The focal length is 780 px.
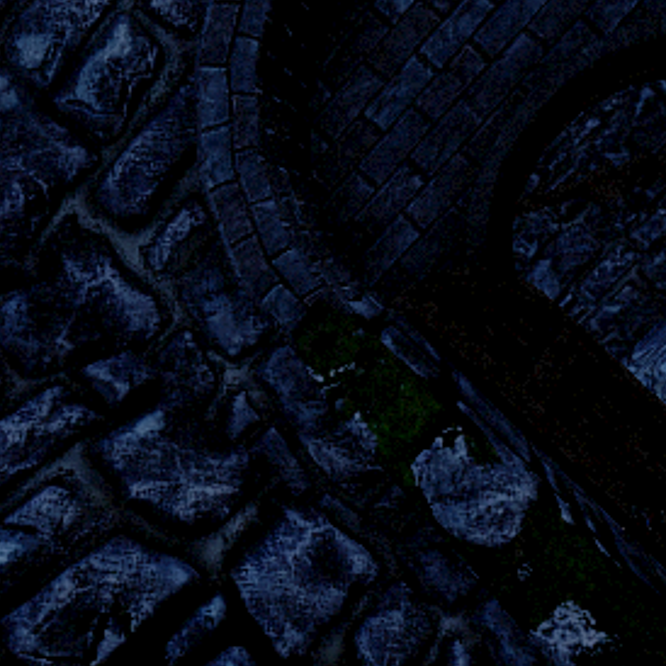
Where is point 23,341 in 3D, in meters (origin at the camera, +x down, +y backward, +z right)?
(0.03, -3.64, -1.46)

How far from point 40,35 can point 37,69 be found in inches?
6.5

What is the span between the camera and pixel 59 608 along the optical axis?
3.15 metres

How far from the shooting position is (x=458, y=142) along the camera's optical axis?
14.5 ft

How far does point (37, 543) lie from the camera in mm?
3203

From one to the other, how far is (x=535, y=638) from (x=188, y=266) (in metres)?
2.31

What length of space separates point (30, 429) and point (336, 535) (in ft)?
4.78

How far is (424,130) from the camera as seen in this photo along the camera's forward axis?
444cm

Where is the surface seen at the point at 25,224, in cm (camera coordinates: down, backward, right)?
(-55, -387, -155)

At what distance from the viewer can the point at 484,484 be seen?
11.1ft

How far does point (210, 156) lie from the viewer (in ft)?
11.7

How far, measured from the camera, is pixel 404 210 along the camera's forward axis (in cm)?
451

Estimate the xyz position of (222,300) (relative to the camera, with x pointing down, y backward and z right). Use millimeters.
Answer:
(-166, -3727, -538)

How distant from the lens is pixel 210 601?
3.27 meters

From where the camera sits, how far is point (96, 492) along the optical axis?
11.0 feet

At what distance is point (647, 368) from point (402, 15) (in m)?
6.78
